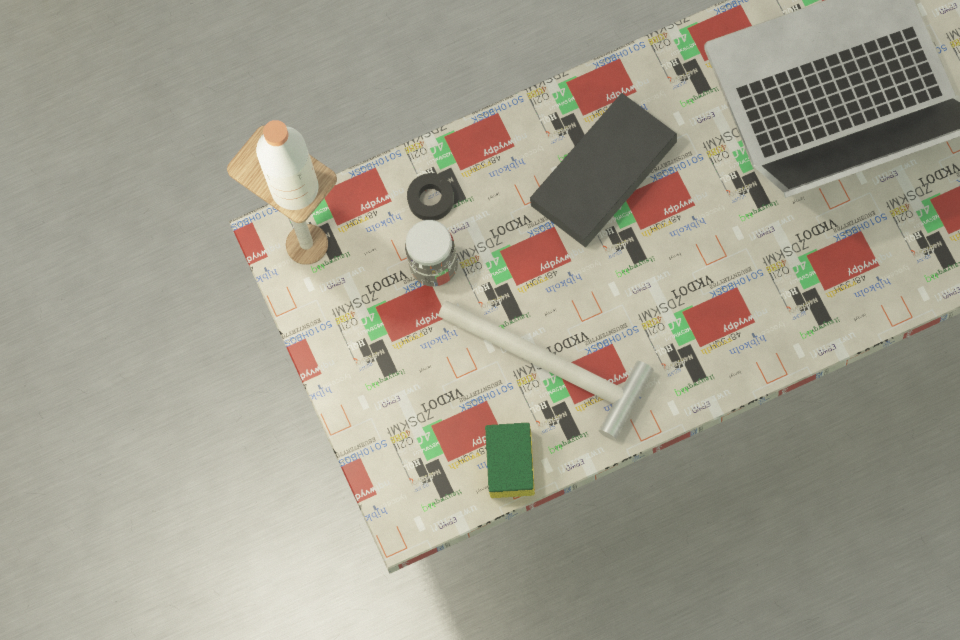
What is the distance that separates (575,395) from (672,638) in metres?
0.790

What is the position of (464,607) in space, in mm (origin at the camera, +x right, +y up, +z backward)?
(-25, -456, -4795)

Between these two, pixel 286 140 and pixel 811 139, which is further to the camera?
pixel 811 139

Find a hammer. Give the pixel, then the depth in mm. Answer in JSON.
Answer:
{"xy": [560, 367], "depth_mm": 4086}

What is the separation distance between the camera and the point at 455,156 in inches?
166.08

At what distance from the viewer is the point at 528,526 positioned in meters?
4.830

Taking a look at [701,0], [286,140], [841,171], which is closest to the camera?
[286,140]

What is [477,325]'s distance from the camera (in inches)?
161.89

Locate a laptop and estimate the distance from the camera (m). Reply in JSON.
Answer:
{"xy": [834, 90], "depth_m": 4.199}

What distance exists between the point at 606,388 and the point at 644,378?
0.175ft

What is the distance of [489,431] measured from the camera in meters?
4.052

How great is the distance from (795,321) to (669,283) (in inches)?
7.08

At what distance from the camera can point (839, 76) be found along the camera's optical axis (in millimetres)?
4205

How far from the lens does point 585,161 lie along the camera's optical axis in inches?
164.02

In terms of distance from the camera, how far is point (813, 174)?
403.2 cm

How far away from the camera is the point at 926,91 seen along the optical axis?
4190mm

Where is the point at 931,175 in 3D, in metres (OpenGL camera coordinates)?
(0.622, 0.199, -4.164)

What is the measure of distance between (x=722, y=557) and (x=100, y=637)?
0.999 meters
